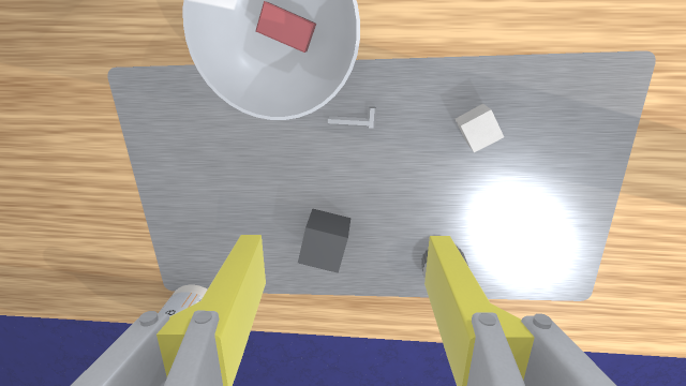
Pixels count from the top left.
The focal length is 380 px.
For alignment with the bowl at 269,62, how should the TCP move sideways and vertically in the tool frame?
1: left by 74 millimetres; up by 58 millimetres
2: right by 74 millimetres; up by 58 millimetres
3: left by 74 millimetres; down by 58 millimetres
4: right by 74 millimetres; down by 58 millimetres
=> 1
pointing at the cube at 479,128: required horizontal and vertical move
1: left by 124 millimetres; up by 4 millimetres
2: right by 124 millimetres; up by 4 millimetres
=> 2
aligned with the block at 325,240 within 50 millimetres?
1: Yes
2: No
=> 2
